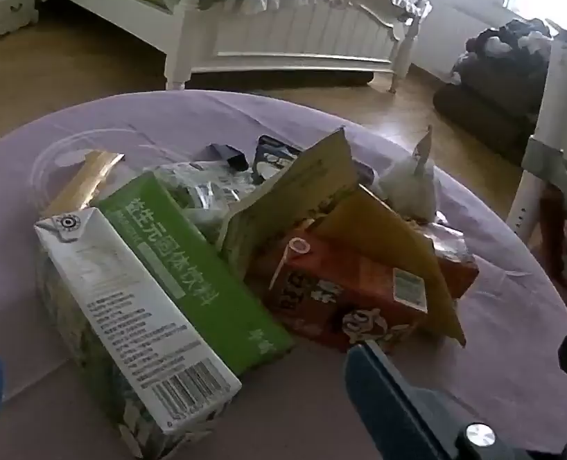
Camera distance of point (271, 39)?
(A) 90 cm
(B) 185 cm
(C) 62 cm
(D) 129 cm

(B)

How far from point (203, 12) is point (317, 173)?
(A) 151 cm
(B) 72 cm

(A)

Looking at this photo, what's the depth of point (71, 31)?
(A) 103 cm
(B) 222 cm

(B)

